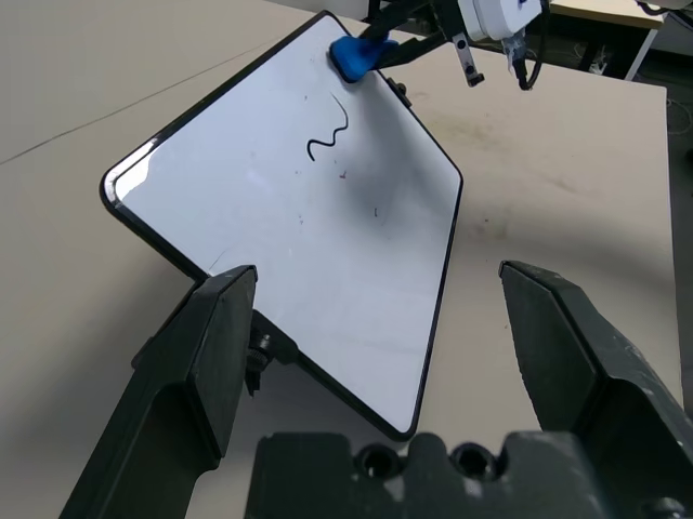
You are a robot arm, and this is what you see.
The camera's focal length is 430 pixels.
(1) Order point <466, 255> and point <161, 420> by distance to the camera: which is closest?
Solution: Point <161, 420>
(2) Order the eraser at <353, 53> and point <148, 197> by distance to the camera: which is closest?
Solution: Point <148, 197>
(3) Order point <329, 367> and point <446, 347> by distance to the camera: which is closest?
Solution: Point <329, 367>
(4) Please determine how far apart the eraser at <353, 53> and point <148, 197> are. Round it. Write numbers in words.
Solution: Nine centimetres
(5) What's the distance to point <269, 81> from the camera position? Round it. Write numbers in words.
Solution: Eleven centimetres
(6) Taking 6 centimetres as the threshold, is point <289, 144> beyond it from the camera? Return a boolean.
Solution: True
